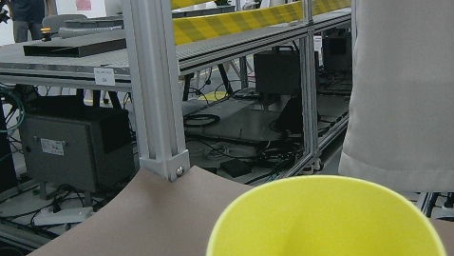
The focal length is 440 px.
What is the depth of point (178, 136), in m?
0.410
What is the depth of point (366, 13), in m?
0.898
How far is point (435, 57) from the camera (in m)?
0.893
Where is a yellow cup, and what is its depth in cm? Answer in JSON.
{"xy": [303, 240], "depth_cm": 16.1}
